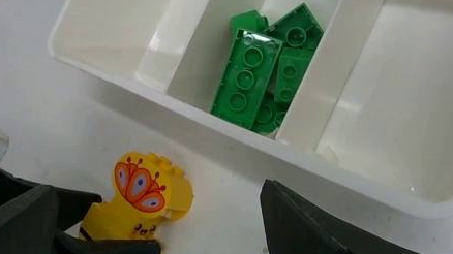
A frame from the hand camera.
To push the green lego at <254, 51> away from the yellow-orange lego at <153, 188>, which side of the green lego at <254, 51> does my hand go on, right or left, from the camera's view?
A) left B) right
A
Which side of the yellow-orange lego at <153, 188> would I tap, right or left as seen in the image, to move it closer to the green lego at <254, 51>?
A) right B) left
B
